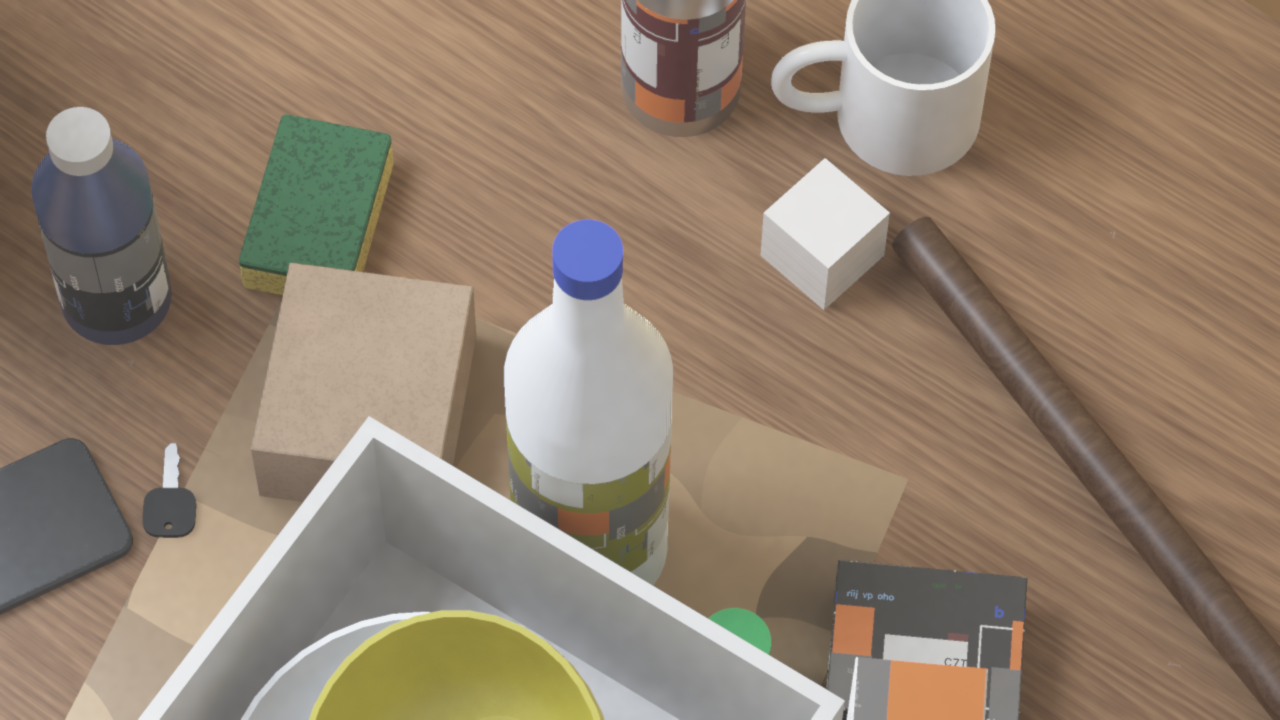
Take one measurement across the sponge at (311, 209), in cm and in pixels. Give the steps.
Actual size ≈ 6.2 cm
Opposite edges: (258, 194), (375, 227)
Size in the image = sqrt((375 - 258)^2 + (227 - 194)^2) = 122 px
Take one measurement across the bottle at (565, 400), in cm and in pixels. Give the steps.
Actual size ≈ 7.4 cm
Opposite edges: (505, 399), (671, 404)
Size in the image = sqrt((671 - 505)^2 + (404 - 399)^2) = 166 px
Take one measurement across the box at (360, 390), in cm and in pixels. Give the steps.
Actual size ≈ 9.6 cm
Opposite edges: (266, 378), (463, 404)
Size in the image = sqrt((463 - 266)^2 + (404 - 378)^2) = 199 px
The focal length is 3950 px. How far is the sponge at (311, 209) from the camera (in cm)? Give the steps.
Depth = focal length * actual size / size in the image = 3950 * 6.2 / 122 = 200.7 cm
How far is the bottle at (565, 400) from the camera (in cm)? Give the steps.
Depth = focal length * actual size / size in the image = 3950 * 7.4 / 166 = 176.1 cm
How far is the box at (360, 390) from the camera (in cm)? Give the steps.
Depth = focal length * actual size / size in the image = 3950 * 9.6 / 199 = 190.6 cm
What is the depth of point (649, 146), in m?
2.046
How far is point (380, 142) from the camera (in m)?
2.012
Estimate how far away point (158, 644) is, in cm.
191.6
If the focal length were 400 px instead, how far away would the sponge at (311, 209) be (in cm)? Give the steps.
Depth = focal length * actual size / size in the image = 400 * 6.2 / 122 = 20.3 cm
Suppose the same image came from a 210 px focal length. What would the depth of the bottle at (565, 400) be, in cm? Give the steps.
Depth = focal length * actual size / size in the image = 210 * 7.4 / 166 = 9.4 cm
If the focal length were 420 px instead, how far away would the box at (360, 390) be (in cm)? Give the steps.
Depth = focal length * actual size / size in the image = 420 * 9.6 / 199 = 20.3 cm
